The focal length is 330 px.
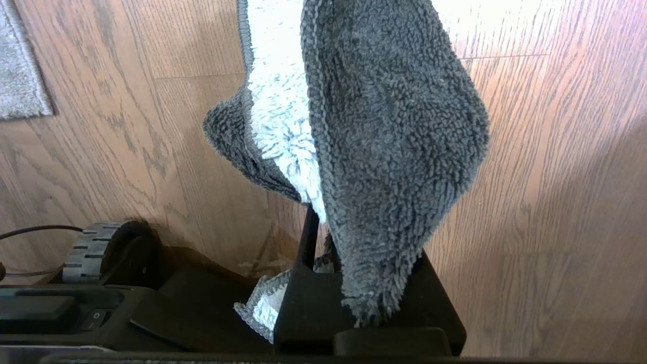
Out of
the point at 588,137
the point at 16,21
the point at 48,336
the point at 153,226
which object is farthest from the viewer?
the point at 153,226

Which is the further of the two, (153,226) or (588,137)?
(153,226)

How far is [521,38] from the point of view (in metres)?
0.395

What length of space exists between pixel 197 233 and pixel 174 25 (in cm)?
30.7

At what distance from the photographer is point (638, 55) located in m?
0.401

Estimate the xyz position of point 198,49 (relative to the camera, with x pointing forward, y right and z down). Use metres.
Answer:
(0.410, -0.154, -0.163)

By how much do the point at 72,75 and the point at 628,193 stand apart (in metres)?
0.805

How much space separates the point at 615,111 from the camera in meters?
0.429

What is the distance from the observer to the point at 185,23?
398 millimetres

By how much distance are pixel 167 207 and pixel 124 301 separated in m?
0.186

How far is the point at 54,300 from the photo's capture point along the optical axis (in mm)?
340

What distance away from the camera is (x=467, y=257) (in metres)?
0.533

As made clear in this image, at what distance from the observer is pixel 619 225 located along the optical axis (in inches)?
19.62

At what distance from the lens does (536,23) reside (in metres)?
0.388

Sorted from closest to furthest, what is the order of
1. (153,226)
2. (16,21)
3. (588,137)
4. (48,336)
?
(48,336), (16,21), (588,137), (153,226)

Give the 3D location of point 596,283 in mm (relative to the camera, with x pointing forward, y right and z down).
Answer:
(545, 473, 180)

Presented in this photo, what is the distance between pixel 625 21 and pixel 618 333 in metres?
0.547

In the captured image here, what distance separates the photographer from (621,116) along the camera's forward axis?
0.431 meters

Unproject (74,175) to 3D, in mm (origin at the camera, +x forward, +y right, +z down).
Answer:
(490, -374, -6)

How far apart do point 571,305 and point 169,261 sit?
710 mm

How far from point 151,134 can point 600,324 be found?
0.829 meters

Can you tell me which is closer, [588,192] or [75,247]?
[75,247]

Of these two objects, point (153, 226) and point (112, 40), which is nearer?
point (112, 40)
